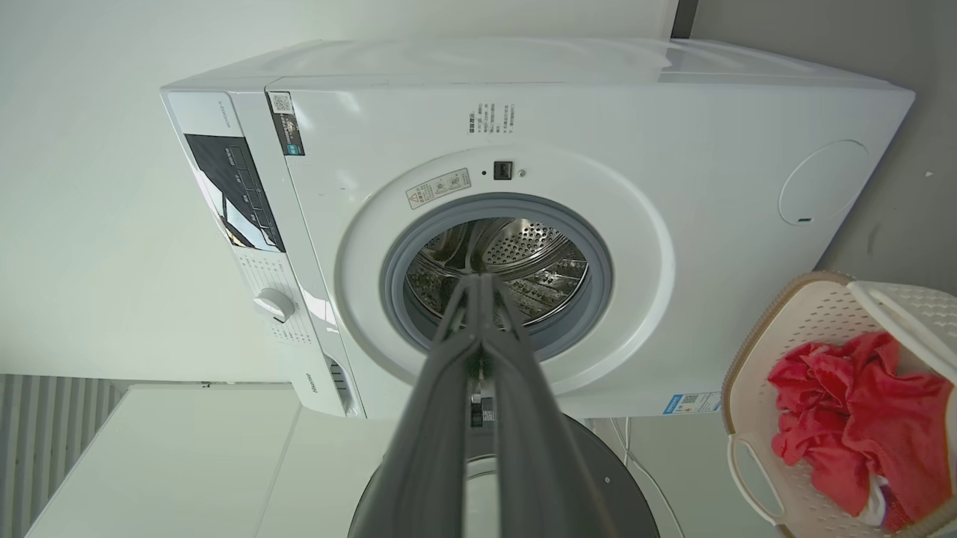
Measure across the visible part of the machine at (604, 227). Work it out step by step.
Real size ≈ 81.4 cm
Opposite edges: (219, 227), (837, 227)
Size in pixels = 837 - 219 = 618 px
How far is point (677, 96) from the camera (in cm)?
37.1
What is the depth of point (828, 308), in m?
0.432
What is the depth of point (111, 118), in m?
0.905
